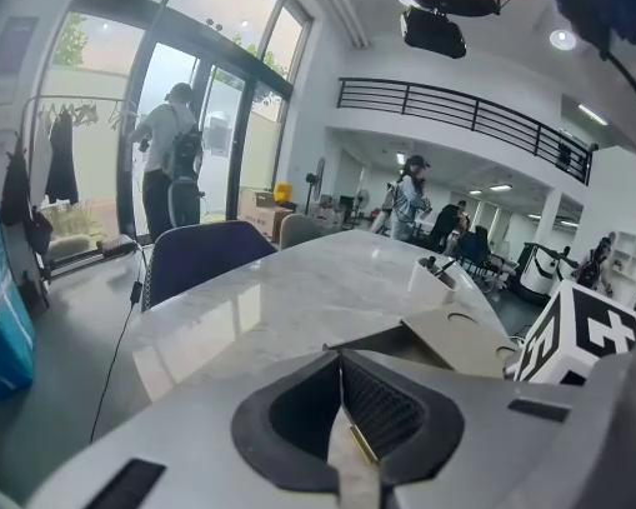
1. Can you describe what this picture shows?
A gripper is in front of a shiny pale table in a bright, high-ceilinged room, with several people in the background and one wearing a backpack by the tall glass doors.
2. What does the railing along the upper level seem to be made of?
It seems to be made of black metal.
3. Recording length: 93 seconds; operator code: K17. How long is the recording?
93 seconds
4. Estimate the true distance between the person at column 171, row 156 and the railed balcony at column 471, row 113. (in metres)
4.559 m
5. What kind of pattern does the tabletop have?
Marble-like veining
6. Say whether the person at column 171, row 156 sits closer to the lens than the railed balcony at column 471, row 113 does.
yes
7. How much greater is the camera distance to pixel column 246, row 216 than to pixel column 228, row 272? (in metres)
2.350 m
